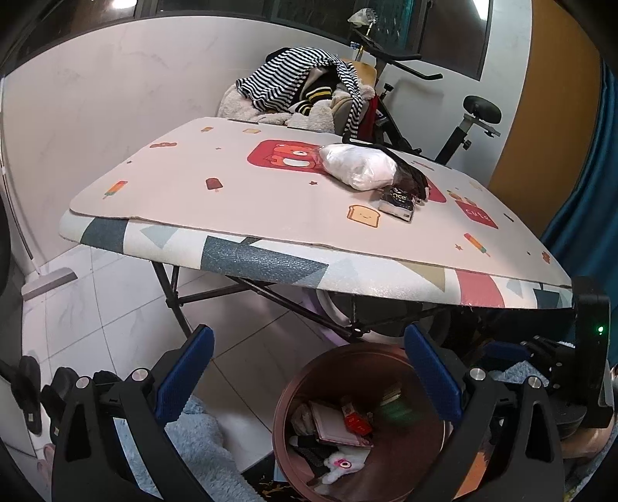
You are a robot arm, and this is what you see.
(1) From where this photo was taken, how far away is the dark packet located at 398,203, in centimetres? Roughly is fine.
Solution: Approx. 30 centimetres
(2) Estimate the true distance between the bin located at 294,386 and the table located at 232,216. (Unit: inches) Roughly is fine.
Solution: Approx. 9 inches
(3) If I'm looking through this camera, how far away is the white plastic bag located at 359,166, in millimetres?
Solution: Approx. 306 millimetres
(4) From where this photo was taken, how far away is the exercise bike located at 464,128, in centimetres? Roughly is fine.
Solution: Approx. 83 centimetres
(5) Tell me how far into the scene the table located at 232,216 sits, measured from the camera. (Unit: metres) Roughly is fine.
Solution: Approx. 0.25 metres
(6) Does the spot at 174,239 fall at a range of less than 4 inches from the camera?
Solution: No
